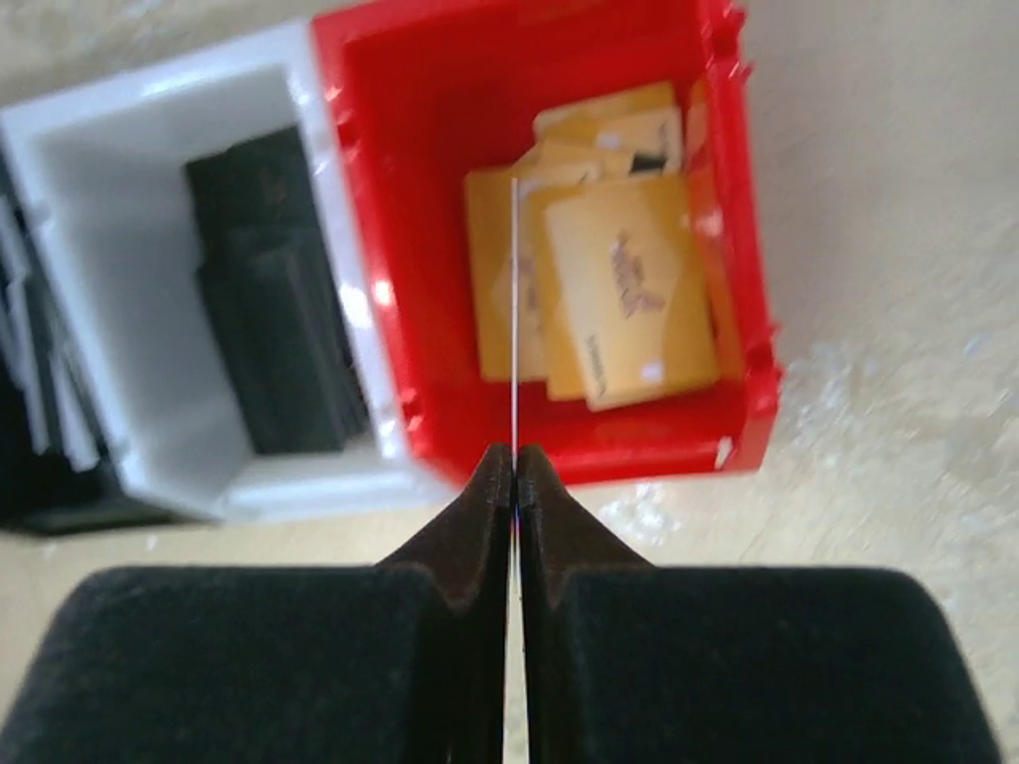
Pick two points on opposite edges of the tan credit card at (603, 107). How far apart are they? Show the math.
True size ≈ 5.4 cm
Edge pixels: (533, 124), (673, 92)
Size in the image = √((673 − 533)² + (124 − 92)²) = 144 px
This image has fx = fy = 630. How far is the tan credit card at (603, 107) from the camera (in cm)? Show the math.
Distance = focal length × true size ÷ size in the image = 630 × 5.4 ÷ 144 = 23.6 cm
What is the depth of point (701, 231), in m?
0.228
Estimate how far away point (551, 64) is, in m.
0.238
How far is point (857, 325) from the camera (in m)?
0.251
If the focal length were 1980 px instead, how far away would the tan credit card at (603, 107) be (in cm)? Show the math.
Distance = focal length × true size ÷ size in the image = 1980 × 5.4 ÷ 144 = 74.2 cm
